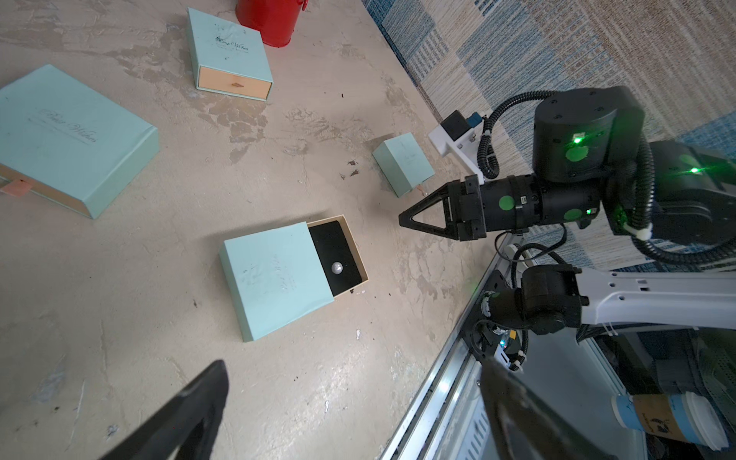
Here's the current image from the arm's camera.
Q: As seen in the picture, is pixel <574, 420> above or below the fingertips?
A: In the picture, pixel <574, 420> is below the fingertips.
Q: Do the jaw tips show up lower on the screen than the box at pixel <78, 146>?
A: Yes.
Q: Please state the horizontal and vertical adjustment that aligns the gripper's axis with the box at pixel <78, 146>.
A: You'd move 8.6 inches left and 1.9 inches up.
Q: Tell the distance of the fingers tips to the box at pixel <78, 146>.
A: 10.4 inches in a straight line.
